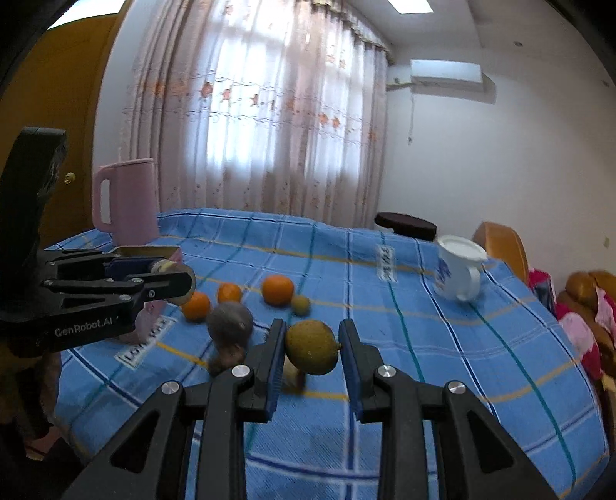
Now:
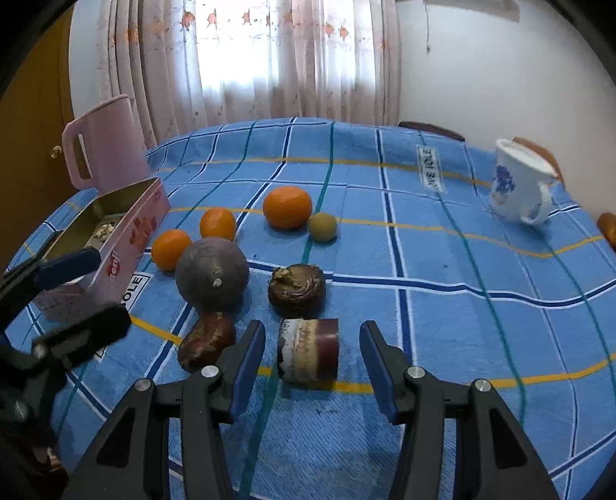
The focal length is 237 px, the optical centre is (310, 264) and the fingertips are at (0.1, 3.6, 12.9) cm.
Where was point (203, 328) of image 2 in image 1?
[222, 357]
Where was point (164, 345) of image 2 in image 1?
[192, 365]
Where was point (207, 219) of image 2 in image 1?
[223, 289]
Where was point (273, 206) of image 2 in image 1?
[268, 288]
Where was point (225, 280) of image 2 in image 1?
[245, 327]
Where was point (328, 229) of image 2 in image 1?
[304, 307]
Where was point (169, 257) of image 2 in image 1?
[195, 310]
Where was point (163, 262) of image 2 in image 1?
[189, 312]
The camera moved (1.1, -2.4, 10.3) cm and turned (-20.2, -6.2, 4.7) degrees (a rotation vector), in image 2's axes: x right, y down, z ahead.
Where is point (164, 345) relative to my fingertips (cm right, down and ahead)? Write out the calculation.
Match in image 1: (192, 365)
Lens distortion: too large to triangulate
Estimated depth ~ 13.3 cm
Right of the camera ~ -10.0 cm
Down from the camera ~ 5.6 cm
Offset = (right, down, depth) - fingertips = (-10.0, 5.6, 13.3) - (0.1, 3.6, 12.9) = (-10.1, 2.0, 0.4) cm
Is that point where the fingertips would close? no
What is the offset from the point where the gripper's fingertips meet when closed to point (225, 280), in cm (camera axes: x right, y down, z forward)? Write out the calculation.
Match in image 1: (245, 327)
Lens distortion: small
Without the rotation = (245, 327) rotated by (20.2, 6.2, -4.7) degrees = (275, 245)
Disparity in x = 275 - 225 = 50 px
Pixels from centre = 275 - 310 = -35 px
Depth = (focal length * move right - pixels from centre * move ahead) / disparity = (237 * 1.1 - (-35) * 10.3) / 50 = (260.7 - (-360.5)) / 50 = 621.2 / 50 = 12.4 cm
Right of the camera ~ -4.7 cm
Down from the camera ~ 0.9 cm
Offset = (right, down, depth) - fingertips = (-4.7, 0.9, 12.4) - (0.1, 3.6, 12.9) = (-4.8, -2.7, -0.5) cm
Is that point where the fingertips would close? no
